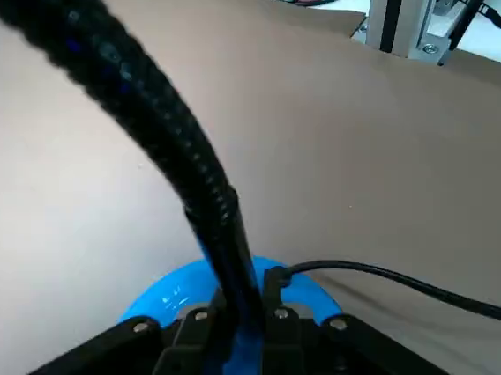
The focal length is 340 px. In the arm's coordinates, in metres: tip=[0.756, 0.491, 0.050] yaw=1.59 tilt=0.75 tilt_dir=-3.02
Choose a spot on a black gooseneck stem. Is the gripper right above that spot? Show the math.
Black gooseneck stem: pixel (156, 120)
Going straight down, the gripper lands at: (253, 284)
Offset right in the image ≈ 0.004 m
Offset up in the image ≈ -0.011 m, after correcting for the viewing angle (in raw pixels, the point is above the landing spot)
Image right, in the arm's axes = (cos(yaw), sin(yaw)) = (cos(1.59), sin(1.59)) = (-0.019, 1.000)
Image up, in the arm's axes = (-sin(yaw), cos(yaw)) = (-1.000, -0.019)
Move = offset right × image right + offset up × image up = 0.004 × (-0.019, 1.000) + (-0.011) × (-1.000, -0.019) = (0.011, 0.004) m
New position = tip + move = (0.756, 0.491) + (0.011, 0.004) = (0.767, 0.495) m
Distance to move = √(0.011² + 0.004²) = 0.012 m
Lined up (within 0.02 m)? 0.012 < 0.02, so yes
